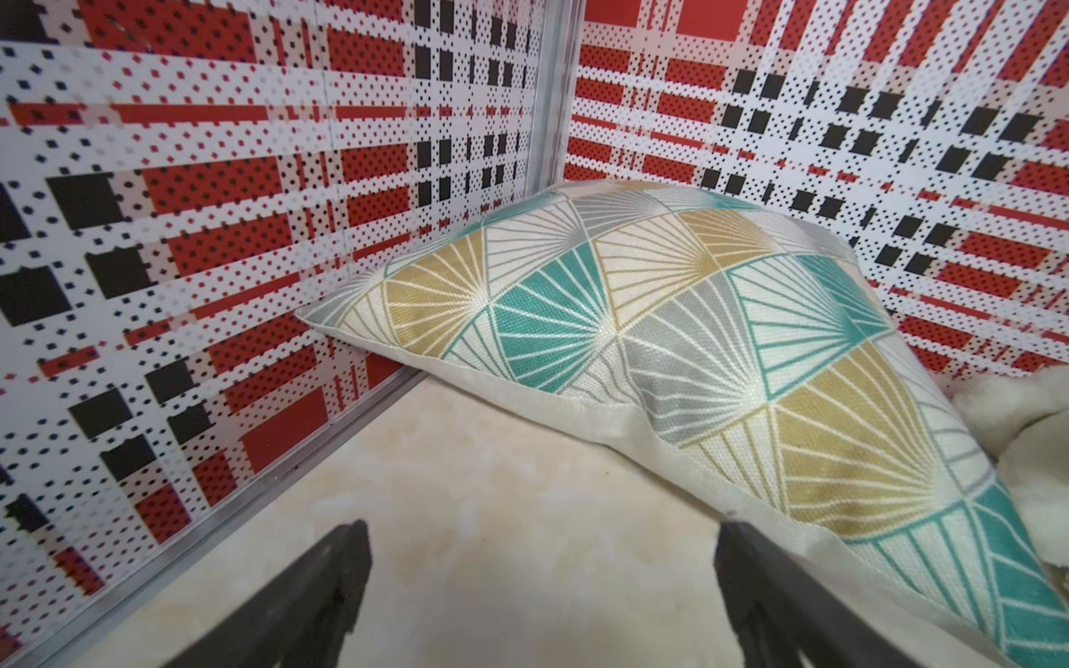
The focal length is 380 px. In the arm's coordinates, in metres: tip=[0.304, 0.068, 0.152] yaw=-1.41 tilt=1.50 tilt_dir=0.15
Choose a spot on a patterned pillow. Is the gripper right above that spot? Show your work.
Patterned pillow: pixel (670, 321)
Going straight down, the gripper lands: below the picture
Error right in the picture ~ 0.068 m
Error up in the picture ~ 0.115 m
Picture right, in the arm's axes = (cos(yaw), sin(yaw)) = (cos(-1.41), sin(-1.41)) = (0.160, -0.987)
Picture up, in the arm's axes = (-sin(yaw), cos(yaw)) = (0.987, 0.160)
Move = error right * picture right + error up * picture up = 0.068 * (0.160, -0.987) + 0.115 * (0.987, 0.160) = (0.124, -0.049) m
Goal = tip + move = (0.304, 0.068) + (0.124, -0.049) = (0.428, 0.019) m
Length of the move = sqrt(0.124**2 + (-0.049)**2) = 0.133 m
Lined up (within 0.02 m)? 0.133 >= 0.02, so no
